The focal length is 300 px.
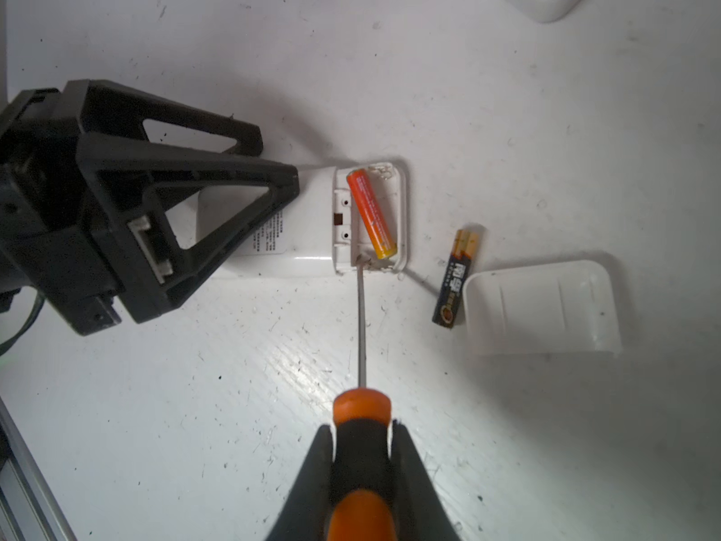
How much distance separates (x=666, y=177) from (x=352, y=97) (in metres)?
0.149

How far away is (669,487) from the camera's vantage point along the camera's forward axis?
0.374 ft

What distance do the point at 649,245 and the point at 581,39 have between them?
91mm

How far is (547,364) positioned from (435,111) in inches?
4.88

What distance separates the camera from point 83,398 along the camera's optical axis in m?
0.235

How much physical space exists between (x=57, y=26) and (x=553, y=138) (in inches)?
17.42

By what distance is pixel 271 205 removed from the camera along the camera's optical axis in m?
0.148

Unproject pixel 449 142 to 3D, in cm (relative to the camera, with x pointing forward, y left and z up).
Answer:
(15.1, -4.5, 6.0)

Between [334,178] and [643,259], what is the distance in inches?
5.43

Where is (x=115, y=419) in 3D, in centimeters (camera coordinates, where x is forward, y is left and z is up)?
(22.1, 17.7, -10.1)

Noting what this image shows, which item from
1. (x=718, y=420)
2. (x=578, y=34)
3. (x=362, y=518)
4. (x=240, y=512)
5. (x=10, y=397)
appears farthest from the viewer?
(x=10, y=397)

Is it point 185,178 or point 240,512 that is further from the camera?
point 240,512

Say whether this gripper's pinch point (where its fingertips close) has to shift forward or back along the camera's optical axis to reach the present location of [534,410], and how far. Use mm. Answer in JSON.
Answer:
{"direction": "forward", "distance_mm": 36}

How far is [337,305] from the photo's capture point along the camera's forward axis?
166mm

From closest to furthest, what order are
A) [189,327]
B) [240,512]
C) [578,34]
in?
[578,34] → [240,512] → [189,327]

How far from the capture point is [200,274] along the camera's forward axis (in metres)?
0.137

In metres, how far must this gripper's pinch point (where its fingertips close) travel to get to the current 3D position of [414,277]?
0.079

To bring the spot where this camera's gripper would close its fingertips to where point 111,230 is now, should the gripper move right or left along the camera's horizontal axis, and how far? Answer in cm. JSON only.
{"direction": "left", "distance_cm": 8.4}

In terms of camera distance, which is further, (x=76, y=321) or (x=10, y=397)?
(x=10, y=397)

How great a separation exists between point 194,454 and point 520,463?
18.7cm

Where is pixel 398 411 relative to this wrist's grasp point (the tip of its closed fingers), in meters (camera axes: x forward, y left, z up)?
(0.056, -0.019, -0.016)

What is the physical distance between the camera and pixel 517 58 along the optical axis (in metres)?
0.143

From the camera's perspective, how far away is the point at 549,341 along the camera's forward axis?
0.424 feet

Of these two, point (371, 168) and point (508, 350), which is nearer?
point (508, 350)

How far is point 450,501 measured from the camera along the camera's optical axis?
0.459 ft

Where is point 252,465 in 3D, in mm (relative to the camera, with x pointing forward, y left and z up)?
(178, 62, -106)

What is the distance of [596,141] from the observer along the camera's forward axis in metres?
0.130
